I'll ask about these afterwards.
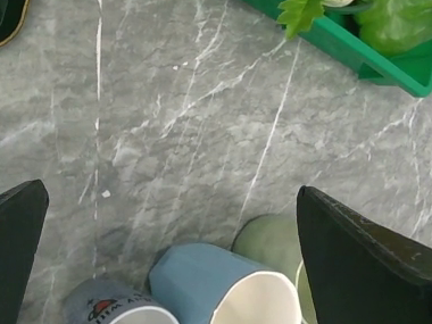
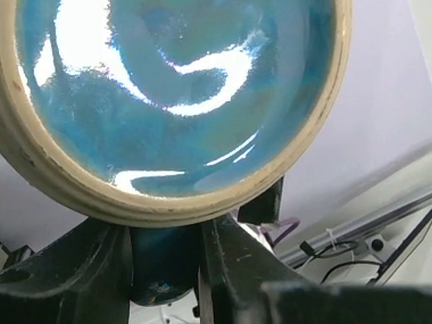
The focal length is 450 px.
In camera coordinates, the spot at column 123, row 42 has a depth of 8.6cm.
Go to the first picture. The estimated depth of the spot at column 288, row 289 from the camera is 32.7cm.
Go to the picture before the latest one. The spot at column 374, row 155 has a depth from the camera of 54.6cm.
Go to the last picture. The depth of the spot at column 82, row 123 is 8.5cm.
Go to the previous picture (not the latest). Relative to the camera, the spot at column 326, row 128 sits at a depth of 49.3cm.
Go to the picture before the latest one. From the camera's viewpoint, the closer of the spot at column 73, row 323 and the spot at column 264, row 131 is the spot at column 73, row 323.
